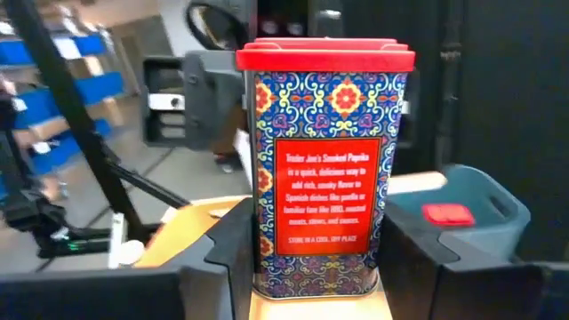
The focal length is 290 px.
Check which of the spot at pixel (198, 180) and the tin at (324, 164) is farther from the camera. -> The spot at pixel (198, 180) is further away.
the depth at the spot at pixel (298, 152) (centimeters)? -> The depth is 7.5 centimeters.
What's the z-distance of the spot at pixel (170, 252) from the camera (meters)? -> Close to 0.531 meters.
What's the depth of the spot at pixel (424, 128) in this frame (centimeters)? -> Around 126.6 centimeters.
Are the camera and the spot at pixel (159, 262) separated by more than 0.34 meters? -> yes
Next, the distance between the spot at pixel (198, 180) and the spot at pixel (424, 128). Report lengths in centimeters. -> ~224.8 centimeters
